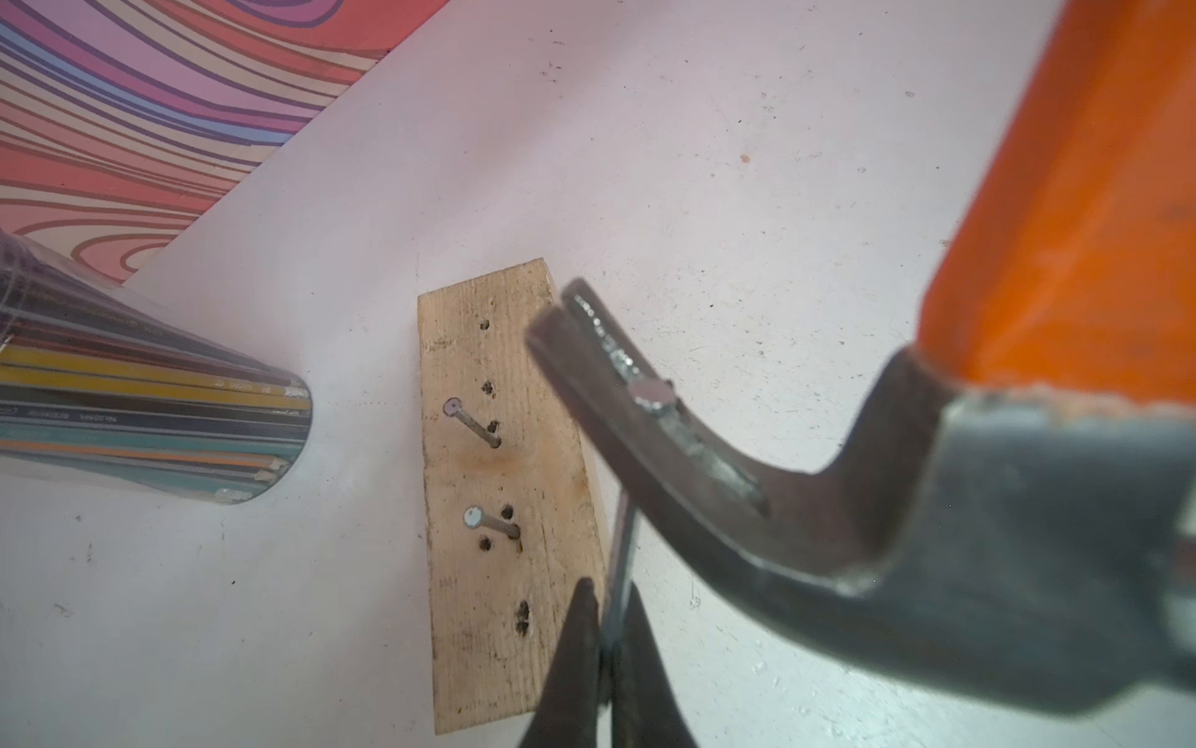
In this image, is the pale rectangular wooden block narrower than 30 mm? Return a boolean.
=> False
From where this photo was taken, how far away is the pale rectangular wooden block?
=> 171 mm.
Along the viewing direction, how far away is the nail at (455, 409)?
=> 166 mm.
